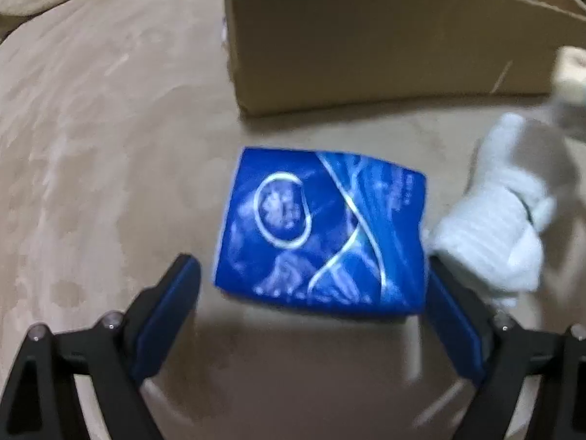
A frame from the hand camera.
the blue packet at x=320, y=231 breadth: 6.9 cm.
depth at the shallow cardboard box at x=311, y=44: 10.6 cm.
